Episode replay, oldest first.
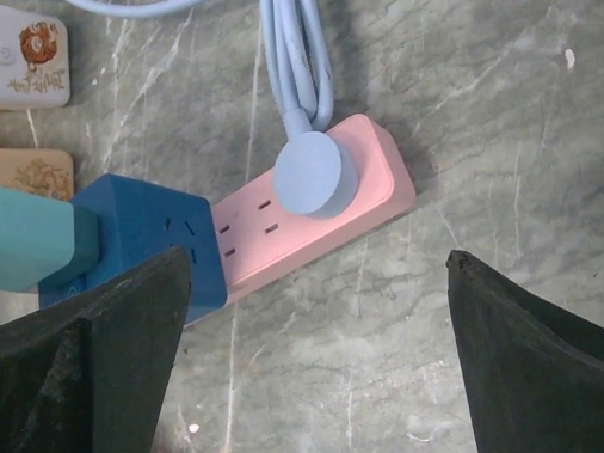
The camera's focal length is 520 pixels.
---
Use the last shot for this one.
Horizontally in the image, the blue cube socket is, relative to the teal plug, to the right.
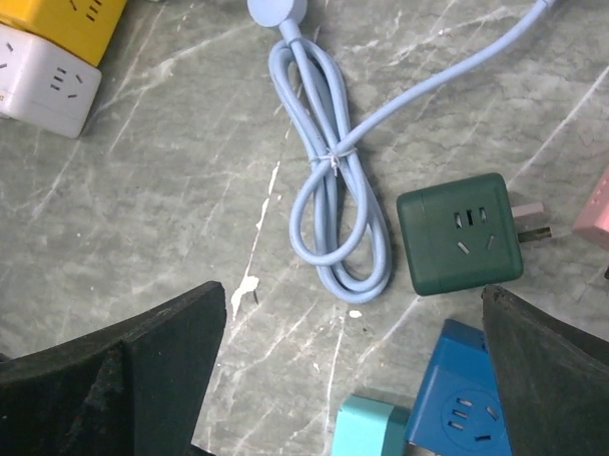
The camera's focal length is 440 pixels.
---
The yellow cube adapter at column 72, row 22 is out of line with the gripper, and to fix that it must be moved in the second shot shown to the right.
